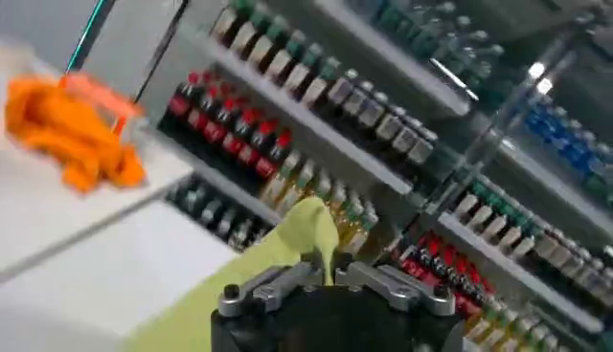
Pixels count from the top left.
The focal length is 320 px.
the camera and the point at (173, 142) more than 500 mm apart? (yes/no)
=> Yes
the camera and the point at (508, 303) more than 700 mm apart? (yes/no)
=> Yes
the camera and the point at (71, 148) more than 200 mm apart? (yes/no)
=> Yes
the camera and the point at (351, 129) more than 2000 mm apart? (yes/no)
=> No
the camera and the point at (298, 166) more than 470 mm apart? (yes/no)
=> Yes
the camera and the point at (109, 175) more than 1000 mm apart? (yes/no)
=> No
